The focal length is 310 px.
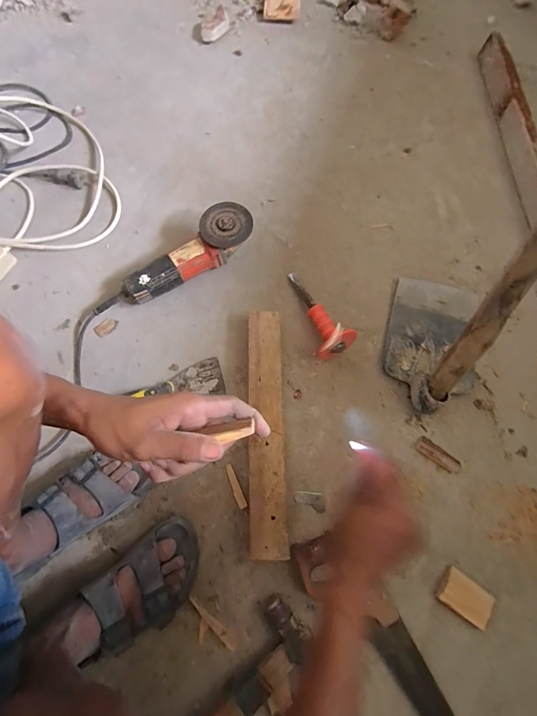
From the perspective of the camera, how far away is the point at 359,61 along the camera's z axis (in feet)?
2.740

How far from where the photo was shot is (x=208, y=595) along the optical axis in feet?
1.579

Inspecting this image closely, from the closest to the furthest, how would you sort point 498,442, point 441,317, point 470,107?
point 498,442
point 441,317
point 470,107

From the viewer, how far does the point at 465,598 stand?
474mm

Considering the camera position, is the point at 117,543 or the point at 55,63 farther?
the point at 55,63

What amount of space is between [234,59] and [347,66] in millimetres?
303

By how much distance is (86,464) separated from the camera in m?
0.493

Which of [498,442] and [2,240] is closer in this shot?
[498,442]

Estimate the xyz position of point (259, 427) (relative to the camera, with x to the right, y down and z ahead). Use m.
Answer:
(-0.008, 0.063, 0.283)

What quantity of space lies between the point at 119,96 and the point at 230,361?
758 millimetres

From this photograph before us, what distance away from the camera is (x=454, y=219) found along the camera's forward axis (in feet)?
2.321

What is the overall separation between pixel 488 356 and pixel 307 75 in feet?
2.729

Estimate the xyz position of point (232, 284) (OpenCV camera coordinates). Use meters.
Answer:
(-0.073, -0.150, 0.641)

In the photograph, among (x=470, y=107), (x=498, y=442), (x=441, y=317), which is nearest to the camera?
(x=498, y=442)

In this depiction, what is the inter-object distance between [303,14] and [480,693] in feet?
5.061

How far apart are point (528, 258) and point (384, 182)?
1.503 ft

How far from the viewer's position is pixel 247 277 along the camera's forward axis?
645 mm

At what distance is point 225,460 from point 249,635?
260mm

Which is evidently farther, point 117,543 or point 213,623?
point 117,543

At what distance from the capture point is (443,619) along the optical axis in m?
0.481

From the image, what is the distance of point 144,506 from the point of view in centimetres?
51.4

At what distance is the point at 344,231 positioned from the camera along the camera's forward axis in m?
0.686

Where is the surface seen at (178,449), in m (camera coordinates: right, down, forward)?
(-0.070, 0.071, 0.243)
